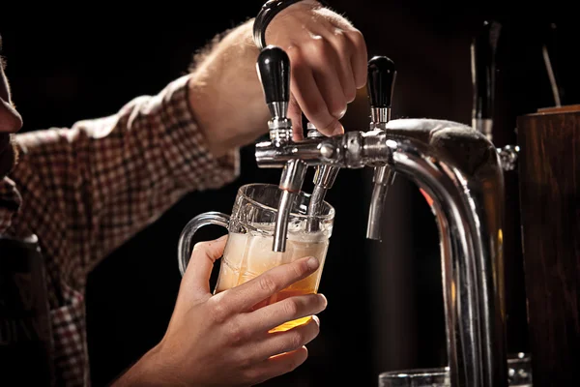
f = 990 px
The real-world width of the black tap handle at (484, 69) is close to 2.7 centimeters.
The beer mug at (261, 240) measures 13.7 centimeters across.
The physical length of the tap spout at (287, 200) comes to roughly 7.5 centimeters.
